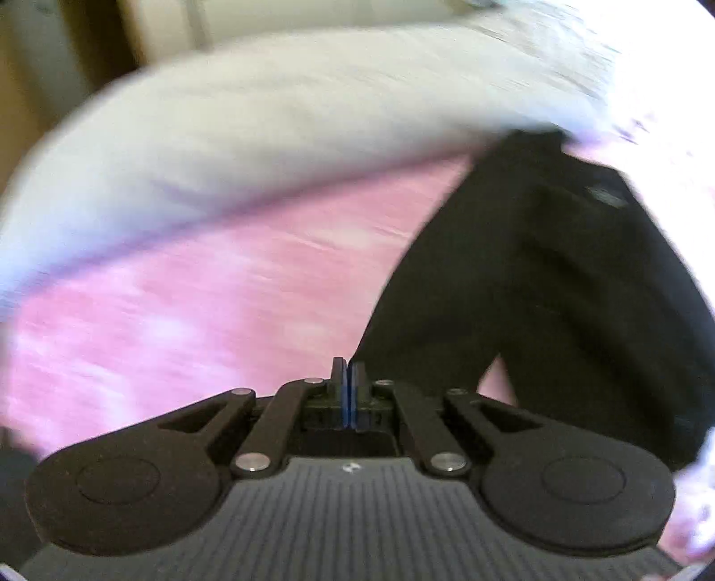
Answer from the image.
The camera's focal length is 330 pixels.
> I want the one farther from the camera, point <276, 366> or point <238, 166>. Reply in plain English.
Point <238, 166> is more distant.
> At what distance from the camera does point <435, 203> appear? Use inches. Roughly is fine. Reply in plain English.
Maybe 19 inches.
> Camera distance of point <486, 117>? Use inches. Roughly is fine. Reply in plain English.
The camera is 18 inches from point <486, 117>.
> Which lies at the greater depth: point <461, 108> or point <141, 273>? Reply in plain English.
Probably point <461, 108>.
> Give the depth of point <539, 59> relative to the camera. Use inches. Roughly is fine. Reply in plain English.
Around 24 inches.
